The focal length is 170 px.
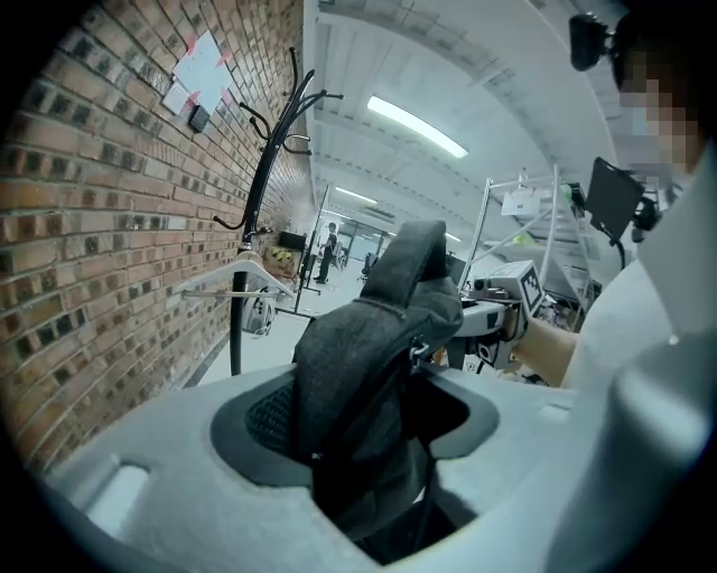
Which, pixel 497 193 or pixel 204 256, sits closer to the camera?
pixel 204 256

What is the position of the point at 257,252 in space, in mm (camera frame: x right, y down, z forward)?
(-1082, -345, 1636)

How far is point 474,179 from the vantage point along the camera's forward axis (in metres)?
2.346

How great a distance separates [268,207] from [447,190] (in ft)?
11.361

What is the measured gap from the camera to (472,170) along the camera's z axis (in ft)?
7.066

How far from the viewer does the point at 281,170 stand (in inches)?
60.14

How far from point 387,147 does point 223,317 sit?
2.966m

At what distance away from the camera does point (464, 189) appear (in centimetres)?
260.7

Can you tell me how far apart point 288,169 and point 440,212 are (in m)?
3.914

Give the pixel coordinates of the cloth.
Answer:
(364,359)

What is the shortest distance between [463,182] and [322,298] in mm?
3413

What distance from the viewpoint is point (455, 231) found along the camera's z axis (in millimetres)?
4294

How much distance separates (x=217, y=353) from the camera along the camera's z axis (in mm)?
1082

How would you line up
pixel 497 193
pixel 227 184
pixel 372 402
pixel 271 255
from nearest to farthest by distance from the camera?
pixel 372 402 < pixel 227 184 < pixel 497 193 < pixel 271 255

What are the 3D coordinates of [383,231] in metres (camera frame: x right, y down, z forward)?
(0.718, -1.521, 4.643)

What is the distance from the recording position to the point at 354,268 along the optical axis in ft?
14.984

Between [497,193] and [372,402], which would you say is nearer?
[372,402]

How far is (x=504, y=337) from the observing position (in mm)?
182
